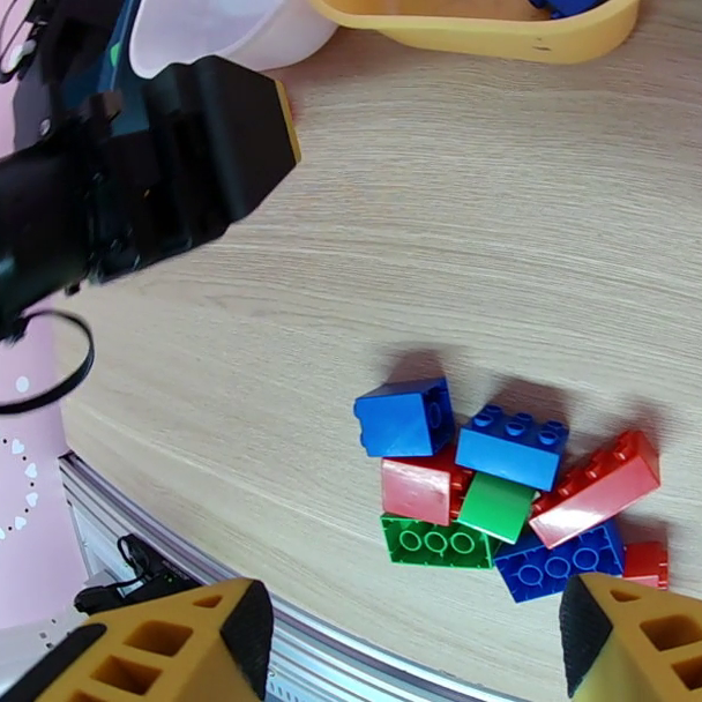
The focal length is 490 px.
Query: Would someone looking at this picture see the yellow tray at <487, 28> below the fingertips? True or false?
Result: false
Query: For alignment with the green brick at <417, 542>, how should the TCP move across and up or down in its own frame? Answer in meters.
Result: right by 0.002 m, then down by 0.127 m
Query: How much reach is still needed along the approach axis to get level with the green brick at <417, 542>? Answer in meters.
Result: around 0.131 m
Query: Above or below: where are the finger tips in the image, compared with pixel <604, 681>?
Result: above
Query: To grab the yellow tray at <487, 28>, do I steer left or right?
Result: right
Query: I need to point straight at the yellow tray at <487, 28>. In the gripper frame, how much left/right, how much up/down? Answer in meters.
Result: right by 0.026 m, then up by 0.128 m
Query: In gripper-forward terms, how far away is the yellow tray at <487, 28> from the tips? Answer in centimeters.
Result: around 12.7 cm
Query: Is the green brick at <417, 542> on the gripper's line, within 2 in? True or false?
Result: false
